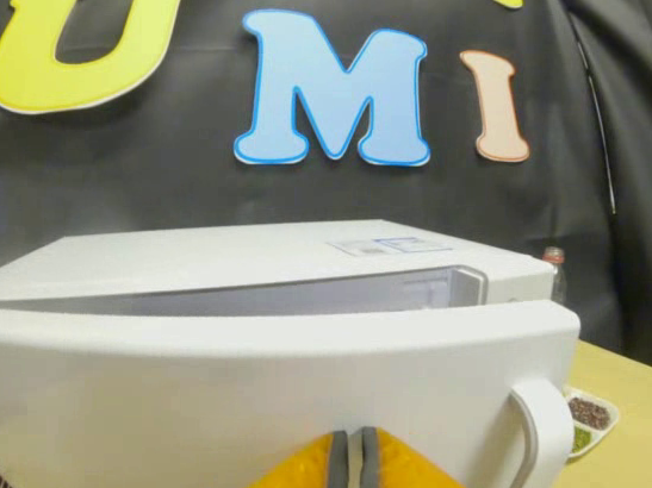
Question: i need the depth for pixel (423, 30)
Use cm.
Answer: 66.2 cm

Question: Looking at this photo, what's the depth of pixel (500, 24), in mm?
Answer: 762 mm

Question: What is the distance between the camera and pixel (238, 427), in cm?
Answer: 12.5 cm

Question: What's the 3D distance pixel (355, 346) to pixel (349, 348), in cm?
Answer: 0.2 cm

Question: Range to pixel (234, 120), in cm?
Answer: 53.3 cm

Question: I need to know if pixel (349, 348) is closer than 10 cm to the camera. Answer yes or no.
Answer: No

